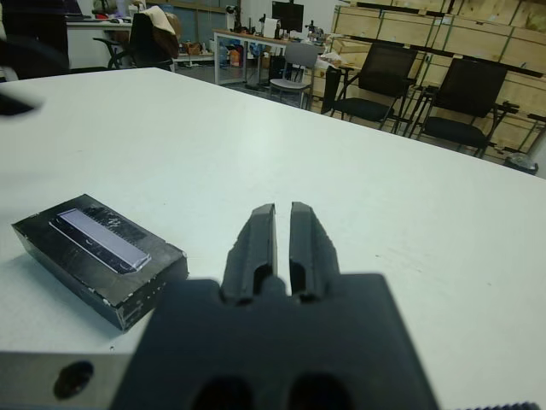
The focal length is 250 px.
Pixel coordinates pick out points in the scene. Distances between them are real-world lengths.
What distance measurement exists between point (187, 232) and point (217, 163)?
0.148m

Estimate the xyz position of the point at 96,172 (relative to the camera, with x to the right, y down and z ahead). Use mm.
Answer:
(-216, -54, 295)

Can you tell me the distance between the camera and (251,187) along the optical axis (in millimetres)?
313

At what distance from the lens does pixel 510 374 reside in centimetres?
16.6

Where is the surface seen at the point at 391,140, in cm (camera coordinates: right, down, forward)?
(22.6, -16.2, 52.2)

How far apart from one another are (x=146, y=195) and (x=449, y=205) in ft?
1.238

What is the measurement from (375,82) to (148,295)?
285.5 cm

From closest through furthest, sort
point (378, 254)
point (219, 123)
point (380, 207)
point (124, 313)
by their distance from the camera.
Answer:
1. point (124, 313)
2. point (378, 254)
3. point (380, 207)
4. point (219, 123)

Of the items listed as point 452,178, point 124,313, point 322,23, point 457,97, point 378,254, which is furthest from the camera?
point 322,23

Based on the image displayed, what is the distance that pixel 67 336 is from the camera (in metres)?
0.149

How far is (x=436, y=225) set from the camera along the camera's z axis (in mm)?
299

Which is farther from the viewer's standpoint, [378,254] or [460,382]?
[378,254]

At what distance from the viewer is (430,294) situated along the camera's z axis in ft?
0.705

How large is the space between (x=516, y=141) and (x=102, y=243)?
3.194 meters

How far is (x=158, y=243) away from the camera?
0.189m

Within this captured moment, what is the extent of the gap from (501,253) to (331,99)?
8.313 feet

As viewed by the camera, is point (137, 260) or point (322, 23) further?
point (322, 23)

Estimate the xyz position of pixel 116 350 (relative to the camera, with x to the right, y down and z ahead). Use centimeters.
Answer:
(-9.7, 7.7, 14.7)

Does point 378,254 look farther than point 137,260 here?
Yes

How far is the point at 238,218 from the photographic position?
0.856 feet

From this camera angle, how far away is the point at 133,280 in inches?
6.35

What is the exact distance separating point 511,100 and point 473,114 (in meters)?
0.416

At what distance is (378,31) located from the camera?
268.9 centimetres
